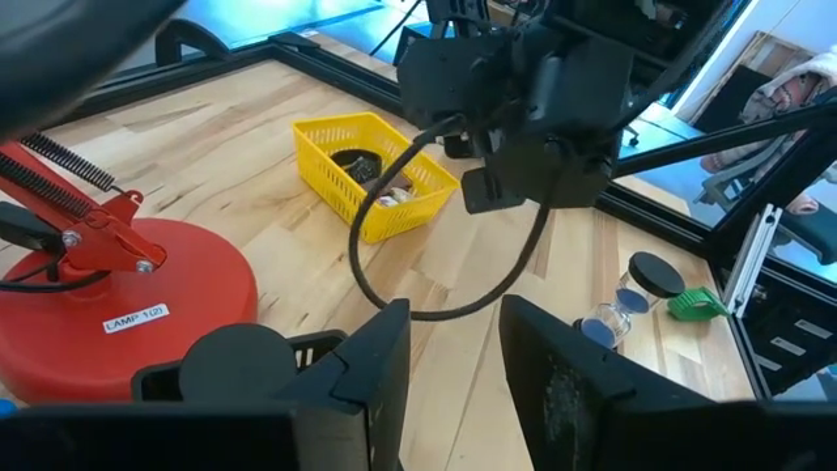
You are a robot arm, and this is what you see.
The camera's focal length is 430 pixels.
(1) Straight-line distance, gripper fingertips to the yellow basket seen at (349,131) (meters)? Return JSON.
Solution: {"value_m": 0.409}
